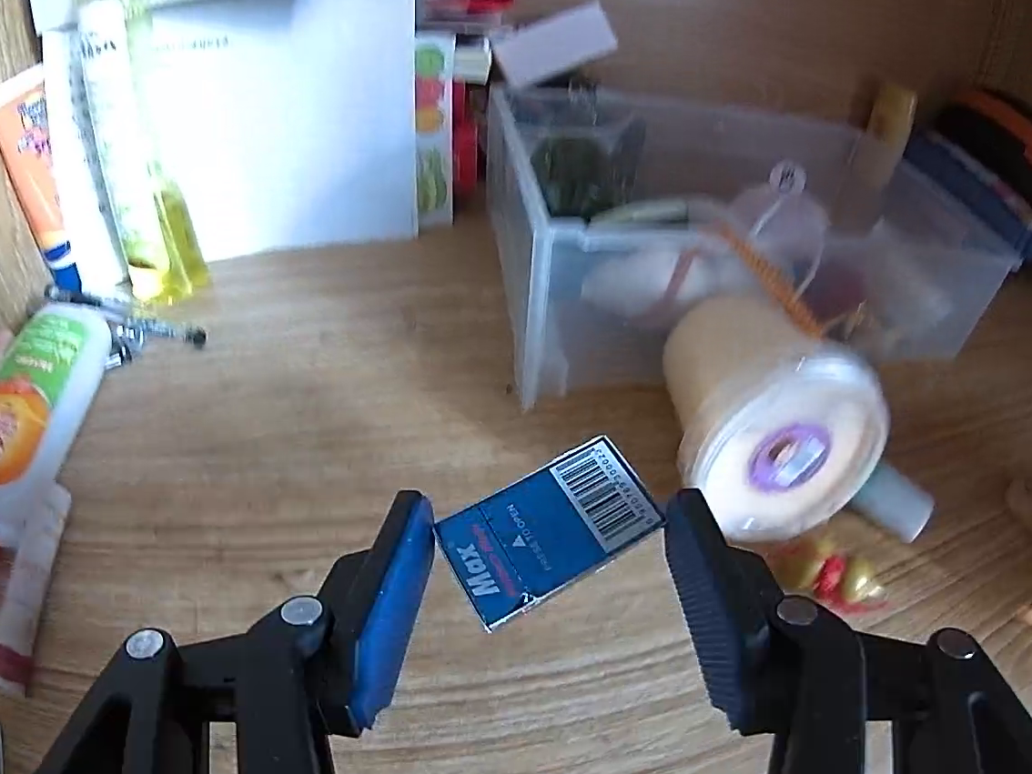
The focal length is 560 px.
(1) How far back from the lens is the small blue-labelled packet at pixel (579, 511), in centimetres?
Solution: around 12.0 centimetres
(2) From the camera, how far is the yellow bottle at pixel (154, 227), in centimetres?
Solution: around 21.5 centimetres
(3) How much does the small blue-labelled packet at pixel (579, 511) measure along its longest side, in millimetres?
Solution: around 46 millimetres
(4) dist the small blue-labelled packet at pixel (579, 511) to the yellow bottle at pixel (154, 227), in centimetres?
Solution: around 24.0 centimetres
